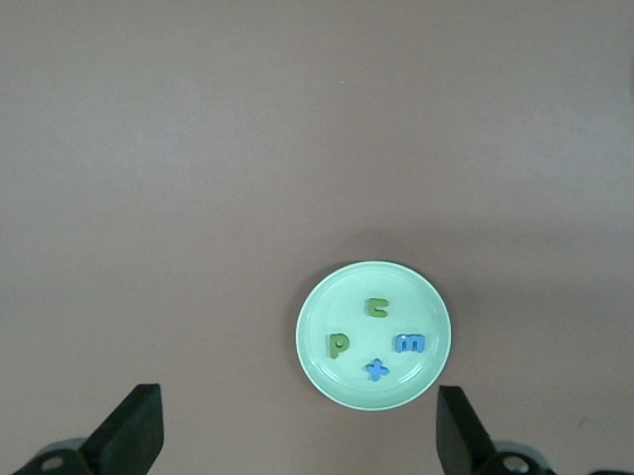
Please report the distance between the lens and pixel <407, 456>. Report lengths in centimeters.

Pixel <407, 456> is at a depth of 65.0 centimeters.

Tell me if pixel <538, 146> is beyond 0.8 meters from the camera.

No

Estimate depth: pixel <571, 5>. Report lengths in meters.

From the viewpoint of this photo, pixel <571, 5> is 0.579 meters away.

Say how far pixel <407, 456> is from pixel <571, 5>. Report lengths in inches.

A straight line from pixel <407, 456> to pixel <571, 5> would be 25.0 inches long.

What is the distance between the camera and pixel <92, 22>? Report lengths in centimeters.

The distance from the camera to pixel <92, 22> is 58.2 centimeters.

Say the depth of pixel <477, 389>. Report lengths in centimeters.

Pixel <477, 389> is at a depth of 63.9 centimeters.

